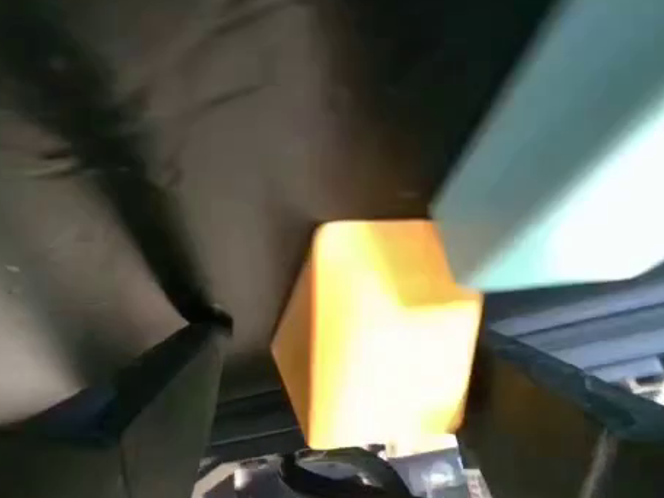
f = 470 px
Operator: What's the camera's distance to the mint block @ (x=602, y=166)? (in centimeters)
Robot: It's 4.8 cm away.
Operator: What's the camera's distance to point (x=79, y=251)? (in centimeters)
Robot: It's 7.1 cm away.
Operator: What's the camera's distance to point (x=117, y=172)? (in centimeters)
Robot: It's 5.8 cm away.
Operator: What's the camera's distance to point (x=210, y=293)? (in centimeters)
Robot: It's 9.0 cm away.
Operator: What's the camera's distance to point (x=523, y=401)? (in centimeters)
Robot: It's 7.7 cm away.
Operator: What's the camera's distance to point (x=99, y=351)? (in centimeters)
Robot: It's 10.7 cm away.
